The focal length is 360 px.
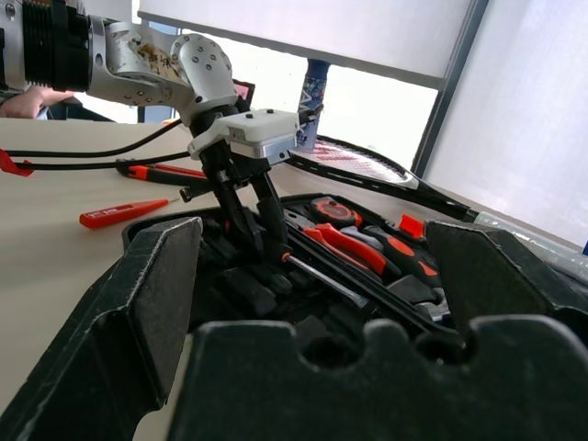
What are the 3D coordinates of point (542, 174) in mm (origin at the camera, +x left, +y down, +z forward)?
(-550, -97, 787)

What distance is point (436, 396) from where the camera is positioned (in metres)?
0.041

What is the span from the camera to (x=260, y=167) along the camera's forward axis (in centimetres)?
28.0

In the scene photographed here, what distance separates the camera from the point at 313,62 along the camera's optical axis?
624 mm

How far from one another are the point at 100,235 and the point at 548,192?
86.8 centimetres

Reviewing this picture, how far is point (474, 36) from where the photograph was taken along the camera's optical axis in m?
0.830

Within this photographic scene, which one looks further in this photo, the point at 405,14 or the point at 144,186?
the point at 405,14

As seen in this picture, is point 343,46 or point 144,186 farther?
point 343,46

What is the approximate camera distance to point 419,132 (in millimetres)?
983

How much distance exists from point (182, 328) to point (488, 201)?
93.3 cm

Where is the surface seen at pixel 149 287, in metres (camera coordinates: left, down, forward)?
(0.026, 0.012, 0.066)

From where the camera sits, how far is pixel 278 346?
48mm

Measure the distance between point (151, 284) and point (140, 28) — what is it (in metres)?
0.264

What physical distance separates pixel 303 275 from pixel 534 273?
0.217m

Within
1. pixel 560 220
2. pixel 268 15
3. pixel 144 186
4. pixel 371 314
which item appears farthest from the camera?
pixel 268 15

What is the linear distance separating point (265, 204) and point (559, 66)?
78.3cm

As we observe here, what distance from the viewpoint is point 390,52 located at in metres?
0.905

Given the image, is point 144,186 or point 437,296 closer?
point 437,296

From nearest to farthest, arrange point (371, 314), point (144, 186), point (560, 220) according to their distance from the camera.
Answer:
point (371, 314), point (144, 186), point (560, 220)

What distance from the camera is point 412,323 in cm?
23.3

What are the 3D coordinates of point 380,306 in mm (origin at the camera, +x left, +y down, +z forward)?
(-63, 61, 254)

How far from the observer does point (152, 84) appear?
0.876 ft

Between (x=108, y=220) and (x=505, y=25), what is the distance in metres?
0.895
